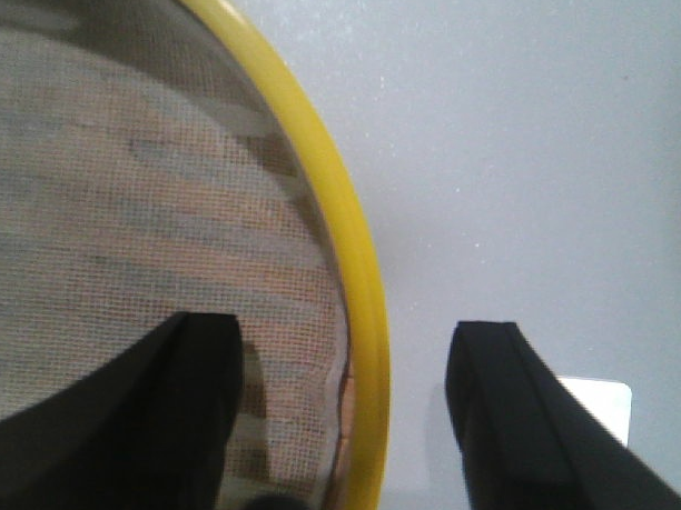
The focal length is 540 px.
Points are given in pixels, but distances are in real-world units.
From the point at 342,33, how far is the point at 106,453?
0.140 meters

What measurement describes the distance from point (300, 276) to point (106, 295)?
51 mm

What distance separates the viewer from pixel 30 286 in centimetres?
14.3

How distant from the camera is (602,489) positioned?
6.8cm

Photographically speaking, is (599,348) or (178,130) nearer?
(178,130)

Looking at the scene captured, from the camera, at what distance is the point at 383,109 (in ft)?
0.560

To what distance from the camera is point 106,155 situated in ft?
0.467

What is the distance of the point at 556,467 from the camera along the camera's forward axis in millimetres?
75

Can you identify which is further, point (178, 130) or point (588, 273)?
point (588, 273)

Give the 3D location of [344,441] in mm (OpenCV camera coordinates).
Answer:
(1, 47, 139)

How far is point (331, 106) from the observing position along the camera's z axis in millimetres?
171

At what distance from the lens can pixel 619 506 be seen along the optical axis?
0.066 meters

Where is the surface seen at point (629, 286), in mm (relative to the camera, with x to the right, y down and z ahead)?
(91, 10, 173)

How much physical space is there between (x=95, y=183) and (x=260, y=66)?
2.45 inches

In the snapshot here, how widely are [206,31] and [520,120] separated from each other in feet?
0.324

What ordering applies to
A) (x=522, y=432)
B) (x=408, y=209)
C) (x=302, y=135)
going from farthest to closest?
(x=408, y=209)
(x=302, y=135)
(x=522, y=432)

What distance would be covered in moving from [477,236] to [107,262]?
10.8cm

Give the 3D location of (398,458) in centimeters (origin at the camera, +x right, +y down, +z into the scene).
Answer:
(1.8, 6.4, 17.5)

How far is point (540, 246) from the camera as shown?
0.173 meters

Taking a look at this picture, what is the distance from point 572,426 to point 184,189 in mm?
105

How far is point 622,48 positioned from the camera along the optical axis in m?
0.171

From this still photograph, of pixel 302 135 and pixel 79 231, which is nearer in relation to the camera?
pixel 302 135

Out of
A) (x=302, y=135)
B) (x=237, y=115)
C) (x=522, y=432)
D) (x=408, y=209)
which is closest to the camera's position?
(x=522, y=432)
